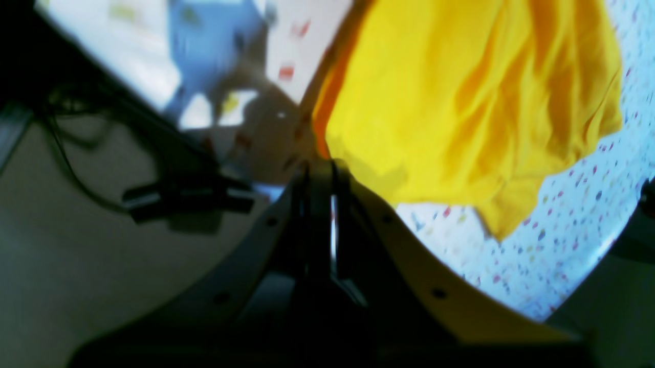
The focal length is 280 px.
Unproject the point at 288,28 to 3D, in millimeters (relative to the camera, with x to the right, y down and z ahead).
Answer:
(-20, -81, 145)

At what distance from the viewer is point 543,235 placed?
14.26 inches

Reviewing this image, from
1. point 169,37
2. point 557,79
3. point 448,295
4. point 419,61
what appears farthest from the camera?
point 557,79

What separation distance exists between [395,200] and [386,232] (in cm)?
12.2

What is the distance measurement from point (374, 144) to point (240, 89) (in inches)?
3.22

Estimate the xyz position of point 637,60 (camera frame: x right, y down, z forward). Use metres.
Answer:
(0.350, -0.141, 0.310)

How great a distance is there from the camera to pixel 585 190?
36.8cm

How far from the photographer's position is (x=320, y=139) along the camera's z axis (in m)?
0.171

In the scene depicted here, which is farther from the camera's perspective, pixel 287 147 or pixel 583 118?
pixel 583 118

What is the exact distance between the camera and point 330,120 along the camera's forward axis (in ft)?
0.544

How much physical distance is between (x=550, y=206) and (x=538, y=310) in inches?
8.05

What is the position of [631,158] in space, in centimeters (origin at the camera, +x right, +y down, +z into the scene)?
(43.3, -3.8, 39.3)

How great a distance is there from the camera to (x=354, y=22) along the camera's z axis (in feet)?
0.524

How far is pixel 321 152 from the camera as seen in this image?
0.565 ft

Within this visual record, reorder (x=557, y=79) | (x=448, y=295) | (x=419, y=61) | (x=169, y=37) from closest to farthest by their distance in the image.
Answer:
(x=448, y=295) → (x=169, y=37) → (x=419, y=61) → (x=557, y=79)

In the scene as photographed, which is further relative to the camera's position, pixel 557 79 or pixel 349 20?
pixel 557 79

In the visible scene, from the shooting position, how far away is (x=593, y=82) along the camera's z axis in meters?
0.242

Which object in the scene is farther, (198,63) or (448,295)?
(198,63)

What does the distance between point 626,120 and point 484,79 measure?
0.305 metres

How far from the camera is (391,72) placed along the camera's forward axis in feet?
0.543

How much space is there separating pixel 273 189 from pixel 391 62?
0.105 meters

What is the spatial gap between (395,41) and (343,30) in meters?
0.034

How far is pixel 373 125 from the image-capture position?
0.545ft
